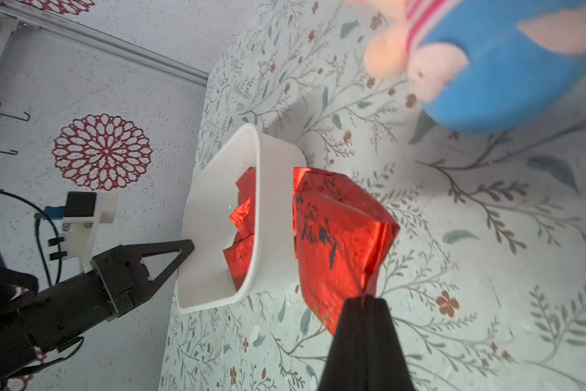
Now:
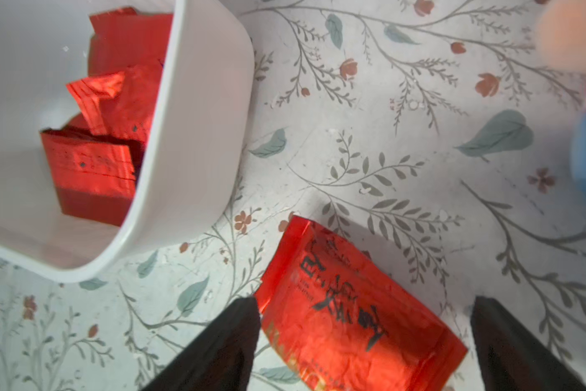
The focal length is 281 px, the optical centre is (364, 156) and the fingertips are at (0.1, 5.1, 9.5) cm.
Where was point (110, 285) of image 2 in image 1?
[267, 337]
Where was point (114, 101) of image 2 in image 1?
[248, 215]
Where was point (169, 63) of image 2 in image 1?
[257, 182]
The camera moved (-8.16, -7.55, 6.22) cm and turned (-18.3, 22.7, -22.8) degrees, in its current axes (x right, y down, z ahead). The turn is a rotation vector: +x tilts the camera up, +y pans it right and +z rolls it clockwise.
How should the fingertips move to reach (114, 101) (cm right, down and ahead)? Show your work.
Match in image 1: (248, 215)
Lens distortion: small, but non-square pixels can throw off triangulation
Estimated depth ≈ 18.0 cm
Right of the camera ≈ -16.1 cm
Down from the camera ≈ -3.3 cm
Offset = (right, down, depth) - fingertips = (-16.1, -3.3, 18.0) - (0.1, 5.1, 9.5) = (-16.2, -8.4, 8.5) cm
Between the fingers? no
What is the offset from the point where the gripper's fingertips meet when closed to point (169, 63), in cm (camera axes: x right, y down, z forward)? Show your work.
Match in image 1: (257, 182)
Lens distortion: small, but non-square pixels can throw off triangulation
Estimated depth ≈ 12.2 cm
Right of the camera ≈ -8.5 cm
Down from the camera ≈ -3.8 cm
Offset = (right, down, depth) - fingertips = (-8.5, -3.8, 12.2) - (0.1, 5.1, 9.5) = (-8.6, -8.9, 2.7) cm
Between the fingers? no
